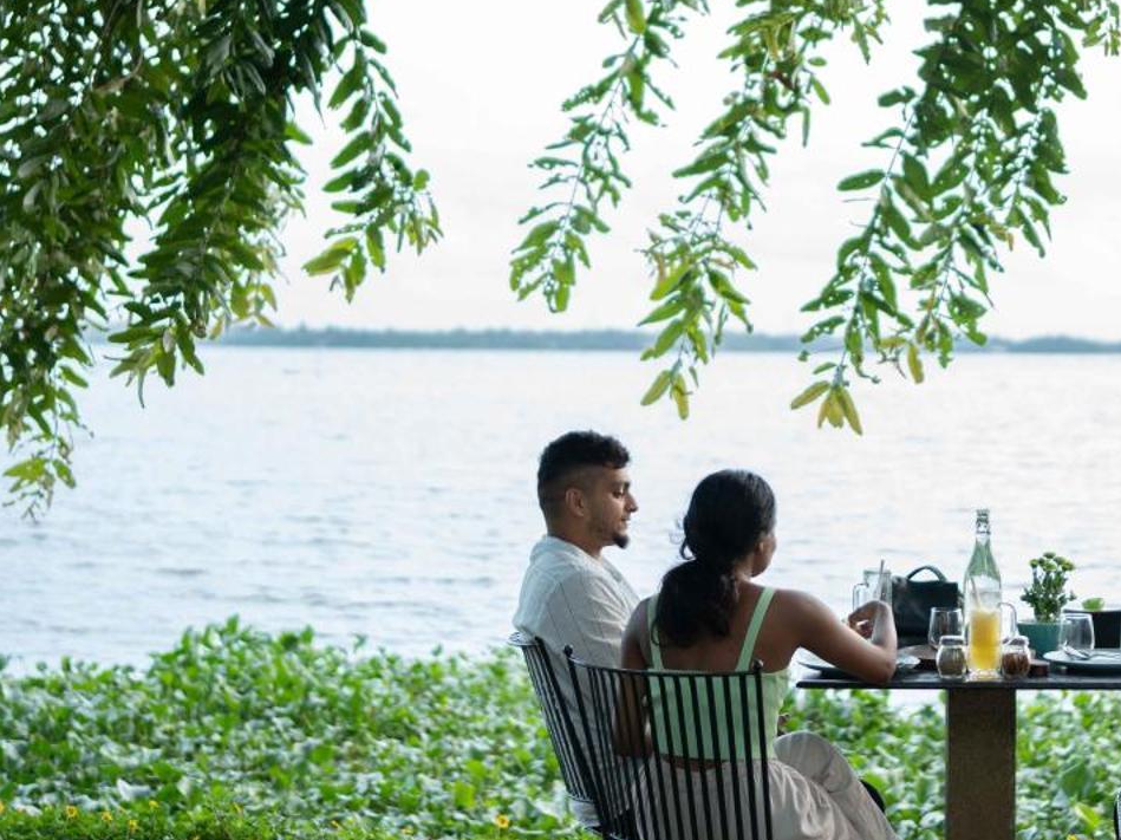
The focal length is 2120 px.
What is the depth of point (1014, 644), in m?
4.953
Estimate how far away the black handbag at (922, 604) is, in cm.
547.7
